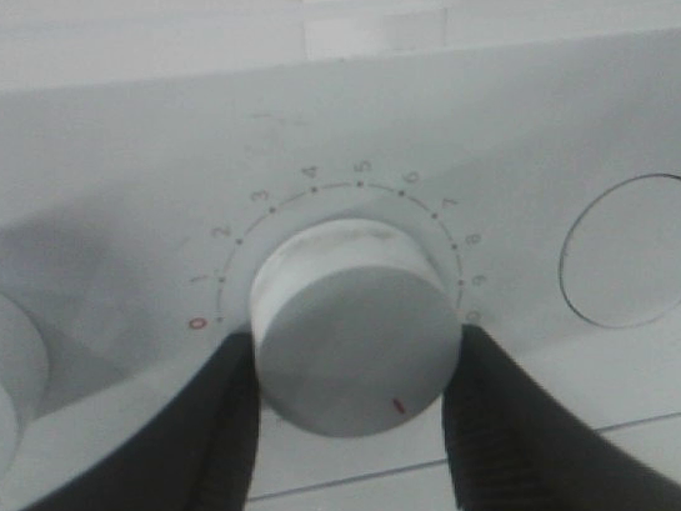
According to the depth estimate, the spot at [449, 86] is 10.7 centimetres from the camera.
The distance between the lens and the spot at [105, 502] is 6.8 centimetres.
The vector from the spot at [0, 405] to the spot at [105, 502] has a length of 4.5 centimetres.
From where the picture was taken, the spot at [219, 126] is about 10.3 centimetres away.
